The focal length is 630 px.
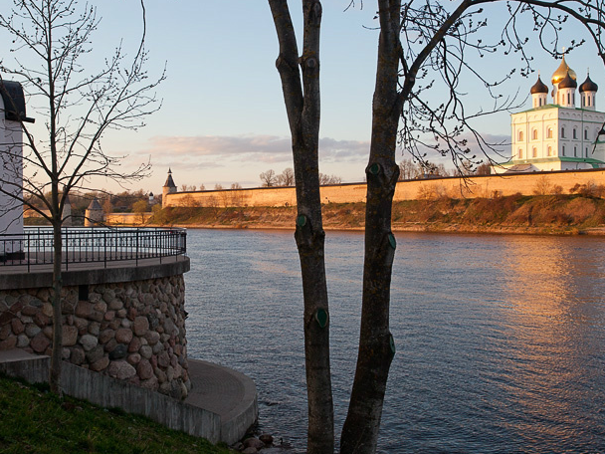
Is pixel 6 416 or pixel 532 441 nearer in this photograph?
pixel 6 416

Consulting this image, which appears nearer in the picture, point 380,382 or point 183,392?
point 380,382

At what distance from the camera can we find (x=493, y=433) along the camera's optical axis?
42.3 feet

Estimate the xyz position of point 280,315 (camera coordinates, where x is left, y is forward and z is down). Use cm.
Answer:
(88, 2433, 340)

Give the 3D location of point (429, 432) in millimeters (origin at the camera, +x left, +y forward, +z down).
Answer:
(-2543, 12863, 4134)

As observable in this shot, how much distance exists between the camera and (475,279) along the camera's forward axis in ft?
114

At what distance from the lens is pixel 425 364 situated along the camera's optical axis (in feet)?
57.5

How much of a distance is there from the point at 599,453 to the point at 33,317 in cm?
1040

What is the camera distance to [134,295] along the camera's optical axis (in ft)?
35.0

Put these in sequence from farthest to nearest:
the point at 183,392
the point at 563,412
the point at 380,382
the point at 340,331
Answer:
the point at 340,331
the point at 563,412
the point at 183,392
the point at 380,382

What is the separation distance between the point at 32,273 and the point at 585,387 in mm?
13283

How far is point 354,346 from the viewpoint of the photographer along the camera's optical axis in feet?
62.2

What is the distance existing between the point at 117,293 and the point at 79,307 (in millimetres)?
736

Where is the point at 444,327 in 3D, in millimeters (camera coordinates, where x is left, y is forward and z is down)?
(-4985, 22493, 3524)

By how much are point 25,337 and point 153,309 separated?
7.77ft

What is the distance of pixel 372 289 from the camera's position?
16.0ft

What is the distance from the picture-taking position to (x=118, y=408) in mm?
8773

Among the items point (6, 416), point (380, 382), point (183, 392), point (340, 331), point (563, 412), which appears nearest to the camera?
point (380, 382)

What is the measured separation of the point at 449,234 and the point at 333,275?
41.2m

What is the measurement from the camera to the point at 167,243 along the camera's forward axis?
44.7 feet

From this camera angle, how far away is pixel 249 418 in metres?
11.9

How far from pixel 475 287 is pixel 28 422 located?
2830cm
